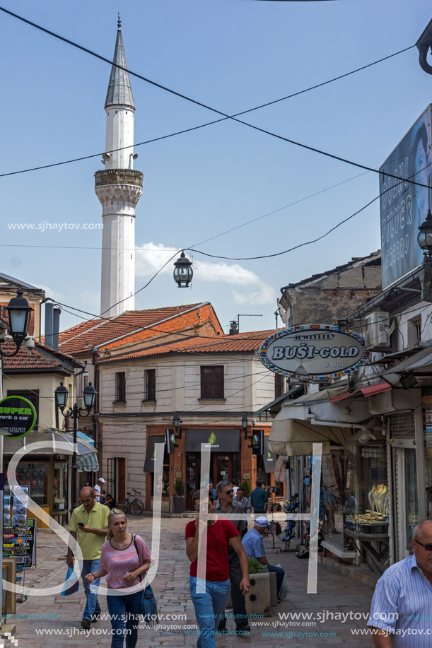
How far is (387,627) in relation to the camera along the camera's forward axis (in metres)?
3.82

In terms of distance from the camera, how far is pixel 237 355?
114 ft

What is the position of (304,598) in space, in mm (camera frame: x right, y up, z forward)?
(1317, -4087, 11180)

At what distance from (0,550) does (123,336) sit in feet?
103

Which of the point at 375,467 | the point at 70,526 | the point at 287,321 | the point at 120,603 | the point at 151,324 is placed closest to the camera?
the point at 120,603

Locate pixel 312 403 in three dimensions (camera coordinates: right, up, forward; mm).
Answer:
(1684, -1399, 13141)

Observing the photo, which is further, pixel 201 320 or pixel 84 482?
pixel 201 320

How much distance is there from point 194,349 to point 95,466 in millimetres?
10846

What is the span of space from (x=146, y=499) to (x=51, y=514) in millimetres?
11371

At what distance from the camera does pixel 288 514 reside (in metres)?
20.6

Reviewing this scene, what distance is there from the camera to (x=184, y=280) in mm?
16891

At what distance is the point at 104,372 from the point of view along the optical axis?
38.6 metres

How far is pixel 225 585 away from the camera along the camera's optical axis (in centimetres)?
706

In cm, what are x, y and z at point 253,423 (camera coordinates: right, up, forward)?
(173, -459, 3456)

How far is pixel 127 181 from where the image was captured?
48625mm

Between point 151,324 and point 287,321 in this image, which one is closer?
point 287,321

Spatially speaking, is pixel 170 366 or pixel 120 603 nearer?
pixel 120 603

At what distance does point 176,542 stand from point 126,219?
31241 millimetres

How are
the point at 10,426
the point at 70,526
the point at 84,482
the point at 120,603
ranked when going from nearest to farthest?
1. the point at 120,603
2. the point at 70,526
3. the point at 10,426
4. the point at 84,482

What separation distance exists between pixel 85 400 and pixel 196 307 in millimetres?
21273

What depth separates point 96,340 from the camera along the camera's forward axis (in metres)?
41.2

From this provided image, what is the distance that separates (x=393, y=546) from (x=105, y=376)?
27.4 meters

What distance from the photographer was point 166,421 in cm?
3512
